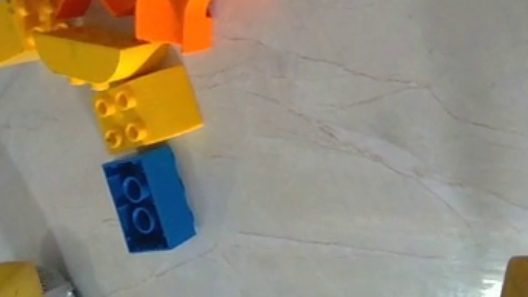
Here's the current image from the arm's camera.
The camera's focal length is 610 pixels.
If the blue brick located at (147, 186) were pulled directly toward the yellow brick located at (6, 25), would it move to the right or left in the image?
left

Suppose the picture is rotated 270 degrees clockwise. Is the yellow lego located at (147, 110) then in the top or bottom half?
bottom

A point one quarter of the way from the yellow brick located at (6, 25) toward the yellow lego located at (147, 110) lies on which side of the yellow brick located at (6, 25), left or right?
right

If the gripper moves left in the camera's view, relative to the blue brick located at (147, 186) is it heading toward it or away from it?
toward it

